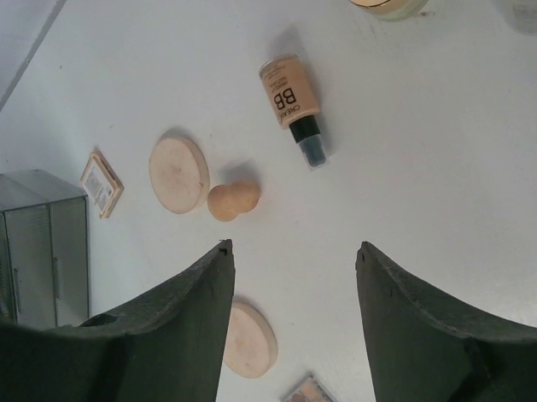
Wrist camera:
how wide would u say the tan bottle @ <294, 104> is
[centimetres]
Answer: 3.6 cm
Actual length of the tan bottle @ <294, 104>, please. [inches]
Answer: 3.7 in
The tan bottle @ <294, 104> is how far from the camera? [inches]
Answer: 11.7 in
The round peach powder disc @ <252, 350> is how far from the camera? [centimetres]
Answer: 41.3 cm
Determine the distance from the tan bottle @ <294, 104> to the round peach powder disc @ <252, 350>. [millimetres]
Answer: 275 mm
